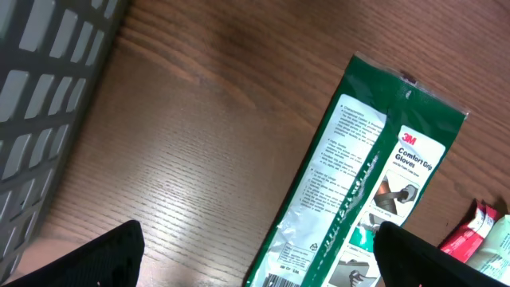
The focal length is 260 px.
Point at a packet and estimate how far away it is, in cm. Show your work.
Position in the image: (388, 128)
Edge pixels: (299, 167), (404, 220)
Size in the image = √((404 - 299)² + (220 - 167)²) = 118 px
Actual size ≈ 12.6 cm
Depth = focal length · actual size / size in the image = 260 · 12.6 / 118 = 27.8 cm
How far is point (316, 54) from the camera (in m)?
0.25
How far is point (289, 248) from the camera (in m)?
0.26
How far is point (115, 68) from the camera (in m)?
0.23
